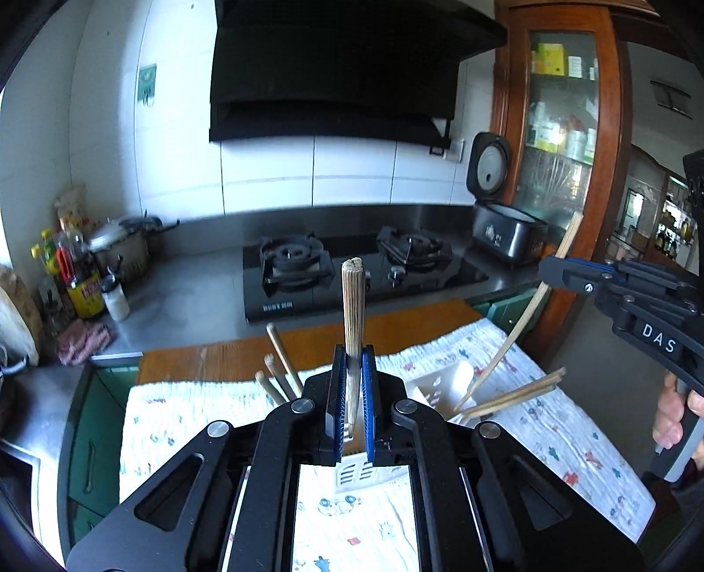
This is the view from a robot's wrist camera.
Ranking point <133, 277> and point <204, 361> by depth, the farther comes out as point <133, 277>.
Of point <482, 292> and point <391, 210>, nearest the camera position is point <482, 292>.
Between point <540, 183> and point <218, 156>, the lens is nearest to point <218, 156>.
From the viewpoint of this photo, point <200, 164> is 75 centimetres away.
